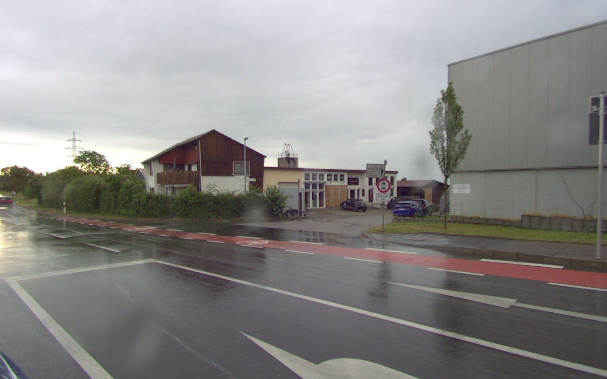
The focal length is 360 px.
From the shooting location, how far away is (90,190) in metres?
32.3

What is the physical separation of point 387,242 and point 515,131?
15625 mm

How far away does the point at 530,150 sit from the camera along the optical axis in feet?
71.1

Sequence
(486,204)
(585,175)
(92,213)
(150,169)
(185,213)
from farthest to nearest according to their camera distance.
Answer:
(150,169)
(92,213)
(185,213)
(486,204)
(585,175)

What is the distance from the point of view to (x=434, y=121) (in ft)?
57.3

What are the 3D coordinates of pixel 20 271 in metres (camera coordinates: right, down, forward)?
(-5.89, 1.66, 7.19)

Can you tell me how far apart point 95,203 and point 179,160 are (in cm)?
1191

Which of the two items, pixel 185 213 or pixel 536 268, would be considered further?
pixel 185 213

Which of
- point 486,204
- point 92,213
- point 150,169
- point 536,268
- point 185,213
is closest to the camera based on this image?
point 536,268

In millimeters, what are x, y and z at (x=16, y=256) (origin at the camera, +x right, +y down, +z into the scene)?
(-7581, 1727, 9134)

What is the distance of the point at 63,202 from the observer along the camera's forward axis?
38566 millimetres

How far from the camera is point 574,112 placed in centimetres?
2010

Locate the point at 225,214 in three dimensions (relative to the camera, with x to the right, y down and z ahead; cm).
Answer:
(-592, 183, 2668)

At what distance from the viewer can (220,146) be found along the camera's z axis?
122ft

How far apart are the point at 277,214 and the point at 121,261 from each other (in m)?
13.4

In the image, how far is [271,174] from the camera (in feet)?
134

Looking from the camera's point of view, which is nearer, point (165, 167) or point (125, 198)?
point (125, 198)

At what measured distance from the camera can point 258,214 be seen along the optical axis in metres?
27.5

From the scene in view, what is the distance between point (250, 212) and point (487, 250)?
2054 cm

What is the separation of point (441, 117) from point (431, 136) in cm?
94

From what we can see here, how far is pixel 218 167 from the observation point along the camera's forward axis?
121ft

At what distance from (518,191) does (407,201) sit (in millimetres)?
12160
